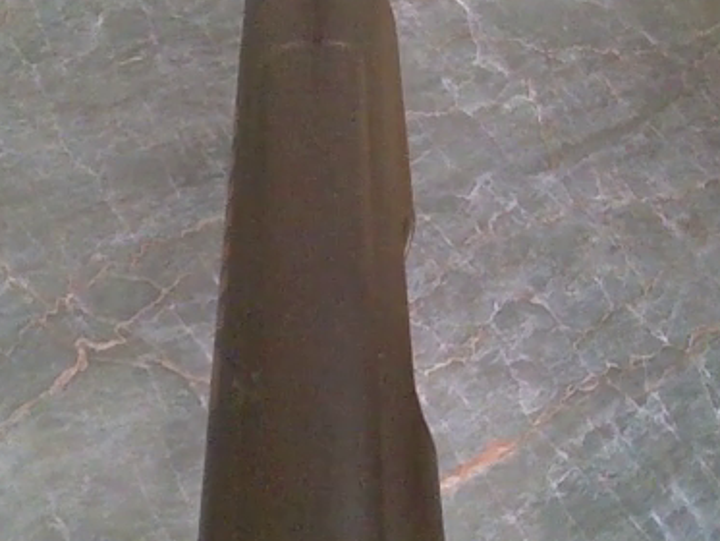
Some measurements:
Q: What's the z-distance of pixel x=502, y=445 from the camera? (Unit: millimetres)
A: 242 mm
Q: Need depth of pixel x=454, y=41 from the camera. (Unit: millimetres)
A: 306 mm
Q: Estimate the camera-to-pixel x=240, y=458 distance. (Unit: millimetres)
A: 68 mm
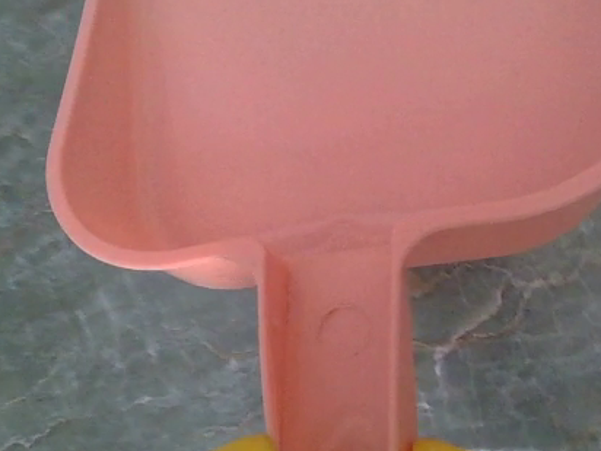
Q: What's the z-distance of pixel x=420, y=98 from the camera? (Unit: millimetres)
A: 147 mm
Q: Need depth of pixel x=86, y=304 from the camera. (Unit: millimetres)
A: 248 mm
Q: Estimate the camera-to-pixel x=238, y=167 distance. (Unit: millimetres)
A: 156 mm
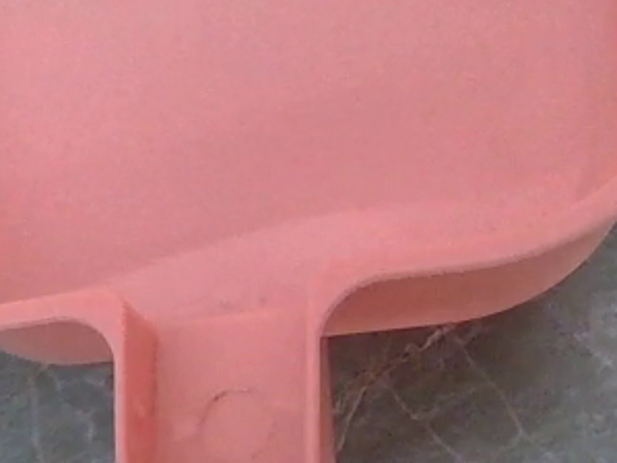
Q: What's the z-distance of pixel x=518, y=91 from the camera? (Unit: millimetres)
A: 146 mm
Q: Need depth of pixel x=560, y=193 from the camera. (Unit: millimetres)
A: 137 mm
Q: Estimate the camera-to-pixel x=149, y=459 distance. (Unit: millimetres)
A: 98 mm
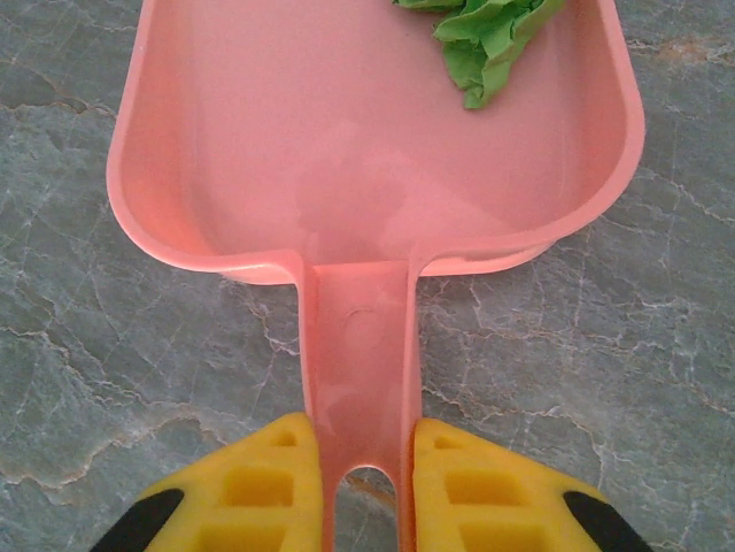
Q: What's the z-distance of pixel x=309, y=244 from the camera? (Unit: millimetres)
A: 139 mm
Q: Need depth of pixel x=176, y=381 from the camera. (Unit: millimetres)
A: 135 mm
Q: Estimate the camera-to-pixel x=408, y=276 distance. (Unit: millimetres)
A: 100 mm
